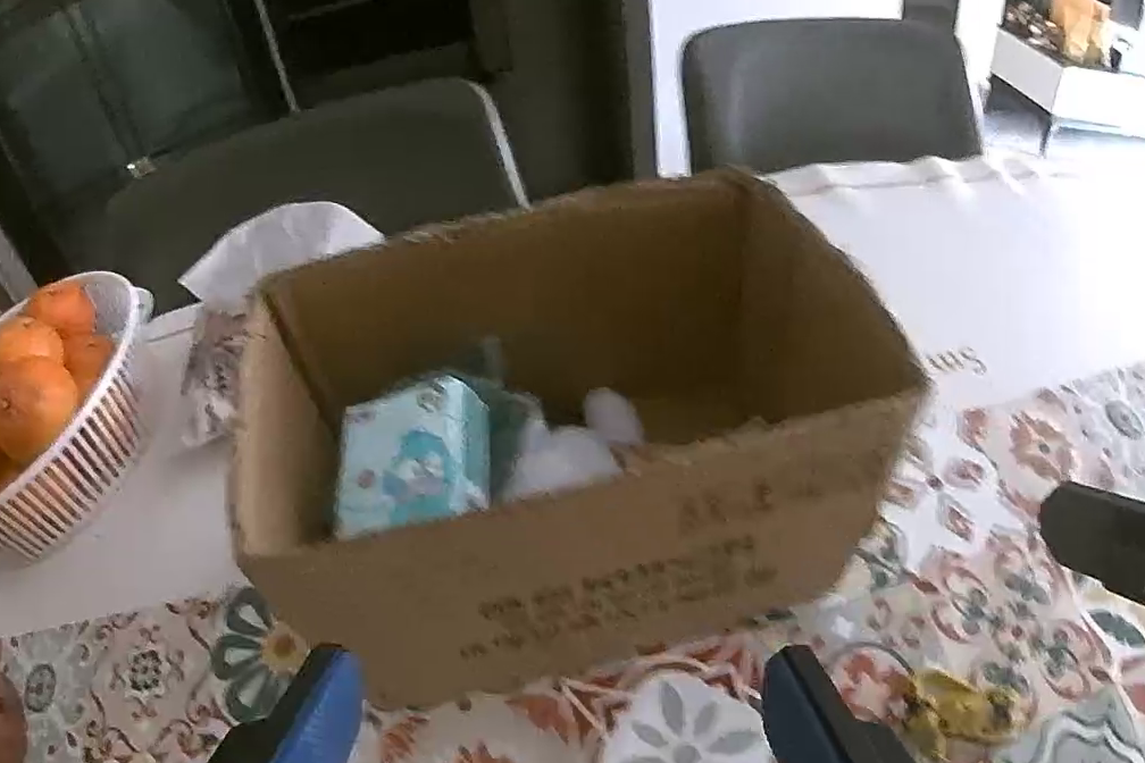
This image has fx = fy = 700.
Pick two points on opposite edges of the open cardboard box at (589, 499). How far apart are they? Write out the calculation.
True size ≈ 20.2 cm
Opposite edges: (521, 209), (627, 658)
Apparent size = sqrt((627 - 521)^2 + (658 - 209)^2) = 461 px
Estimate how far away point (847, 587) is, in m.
0.327
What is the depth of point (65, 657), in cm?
34.4
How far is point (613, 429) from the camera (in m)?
0.357
